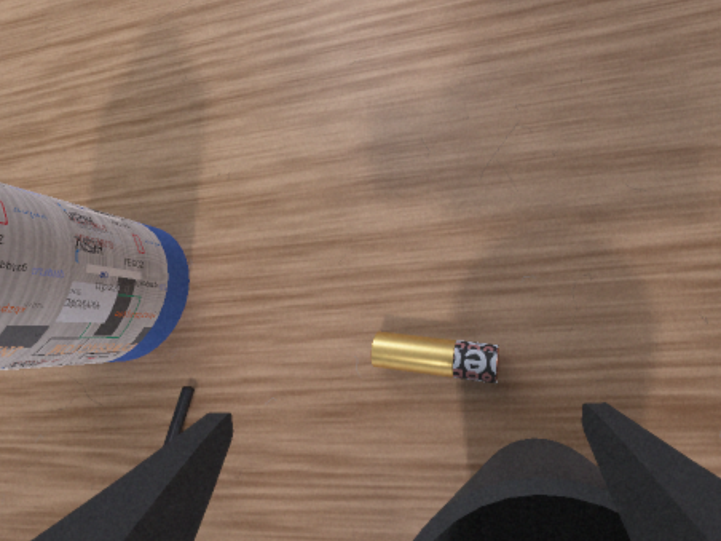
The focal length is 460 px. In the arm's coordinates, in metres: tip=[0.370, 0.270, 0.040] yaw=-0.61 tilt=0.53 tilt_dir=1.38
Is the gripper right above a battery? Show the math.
Battery: pixel (436, 356)
Going straight down, the gripper lands at: (460, 377)
Error right in the image ≈ -0.009 m
Error up in the image ≈ 0.009 m
Image right, in the arm's axes = (cos(yaw), sin(yaw)) = (cos(-0.61), sin(-0.61)) = (0.820, -0.573)
Image up, in the arm's axes = (-sin(yaw), cos(yaw)) = (0.573, 0.820)
Move = error right · image right + error up · image up = -0.009 · (0.820, -0.573) + 0.009 · (0.573, 0.820) = (-0.002, 0.013) m
Goal = tip + move = (0.370, 0.270) + (-0.002, 0.013) = (0.368, 0.283) m
Distance to move = √((-0.002)² + 0.013²) = 0.013 m
Lined up (within 0.02 m)? 0.013 < 0.02, so yes
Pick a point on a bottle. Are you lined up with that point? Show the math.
Bottle: pixel (23, 278)
Going straight down, the gripper lands at: (460, 377)
Error right in the image ≈ -0.134 m
Error up in the image ≈ 0.038 m
Image right, in the arm's axes = (cos(yaw), sin(yaw)) = (cos(-0.61), sin(-0.61)) = (0.820, -0.573)
Image up, in the arm's axes = (-sin(yaw), cos(yaw)) = (0.573, 0.820)
Move = error right · image right + error up · image up = -0.134 · (0.820, -0.573) + 0.038 · (0.573, 0.820) = (-0.088, 0.108) m
Goal = tip + move = (0.370, 0.270) + (-0.088, 0.108) = (0.282, 0.378) m
Distance to move = √((-0.088)² + 0.108²) = 0.139 m
Lined up (within 0.02 m)? 0.139 ≥ 0.02, so no
